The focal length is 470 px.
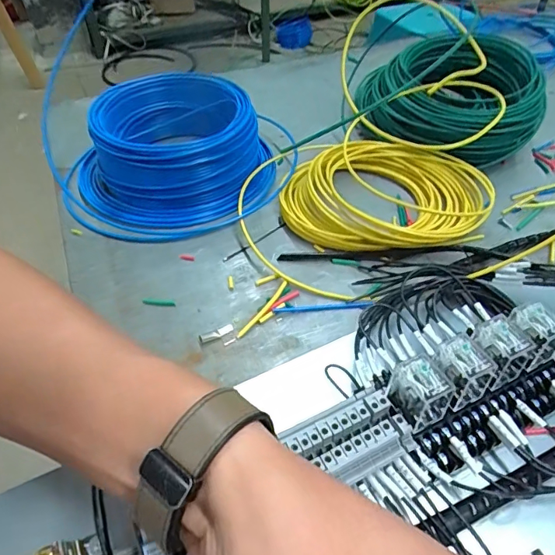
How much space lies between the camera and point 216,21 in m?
2.583

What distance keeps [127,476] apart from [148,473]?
0.031 m

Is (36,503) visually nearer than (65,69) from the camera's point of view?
Yes

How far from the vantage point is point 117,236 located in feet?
1.511

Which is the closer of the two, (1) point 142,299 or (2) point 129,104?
(1) point 142,299

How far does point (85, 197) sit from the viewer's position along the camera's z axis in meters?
0.472

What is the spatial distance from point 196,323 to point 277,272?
0.087 m

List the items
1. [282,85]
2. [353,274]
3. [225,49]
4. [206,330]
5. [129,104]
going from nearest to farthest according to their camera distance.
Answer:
[206,330], [353,274], [129,104], [282,85], [225,49]

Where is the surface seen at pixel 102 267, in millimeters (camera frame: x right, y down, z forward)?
(-162, -10, 432)

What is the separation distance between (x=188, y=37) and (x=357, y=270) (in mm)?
2579

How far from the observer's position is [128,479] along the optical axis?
0.195m

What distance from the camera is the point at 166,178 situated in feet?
1.479

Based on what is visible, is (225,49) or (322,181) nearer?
(322,181)

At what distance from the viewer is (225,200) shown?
488 millimetres

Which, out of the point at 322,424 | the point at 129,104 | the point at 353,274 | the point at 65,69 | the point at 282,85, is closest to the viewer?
the point at 322,424

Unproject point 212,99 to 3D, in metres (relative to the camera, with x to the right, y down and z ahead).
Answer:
(-0.074, -0.203, 0.535)

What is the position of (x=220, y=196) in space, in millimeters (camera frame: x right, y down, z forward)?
(-59, -84, 483)

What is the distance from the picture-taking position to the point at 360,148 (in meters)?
0.517

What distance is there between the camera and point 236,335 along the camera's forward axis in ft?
1.231

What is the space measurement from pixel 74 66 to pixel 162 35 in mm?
625

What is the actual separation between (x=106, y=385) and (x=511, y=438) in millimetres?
226

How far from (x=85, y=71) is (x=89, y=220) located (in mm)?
2051

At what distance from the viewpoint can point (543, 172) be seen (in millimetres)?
527
